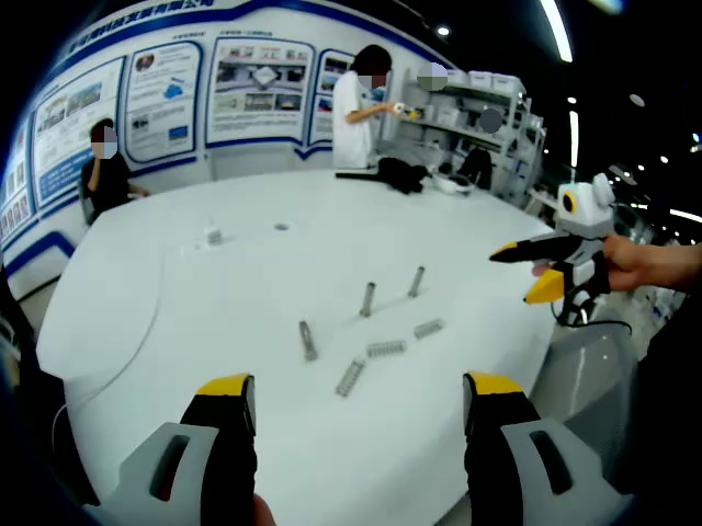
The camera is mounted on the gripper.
the depth at the spot at pixel (286, 167)? Give it in cm. Use a full sentence. The spot at pixel (286, 167) appears at a camera distance of 102.2 cm.
For this image, determine the depth of the spot at pixel (445, 94). Give it in cm. Use a full sentence. From the look of it, the spot at pixel (445, 94) is 232.9 cm from the camera.
Which is the more distant of the spot at pixel (170, 347) and the spot at pixel (442, 336)? Use a full sentence. Of the spot at pixel (170, 347) and the spot at pixel (442, 336), the more remote from the camera is the spot at pixel (442, 336).
How far away does the spot at pixel (319, 75) sit from the point where this was shot? Give it in cm. Use a full sentence. Looking through the camera, the spot at pixel (319, 75) is about 164.8 cm away.
